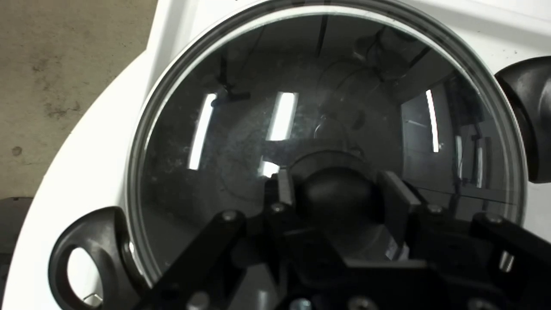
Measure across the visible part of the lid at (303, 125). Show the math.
True size ≈ 23.6 cm
Edge pixels: (130, 155), (501, 93)
Size in pixels = sqrt((501 - 130)^2 + (155 - 93)^2) = 376 px
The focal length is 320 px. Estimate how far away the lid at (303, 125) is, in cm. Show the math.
Distance = focal length * true size / size in pixels = 320 * 23.6 / 376 = 20.1 cm
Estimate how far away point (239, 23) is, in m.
0.197
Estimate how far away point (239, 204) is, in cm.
20.8
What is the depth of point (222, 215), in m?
0.116
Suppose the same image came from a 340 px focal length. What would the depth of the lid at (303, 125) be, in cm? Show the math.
Distance = focal length * true size / size in pixels = 340 * 23.6 / 376 = 21.3 cm
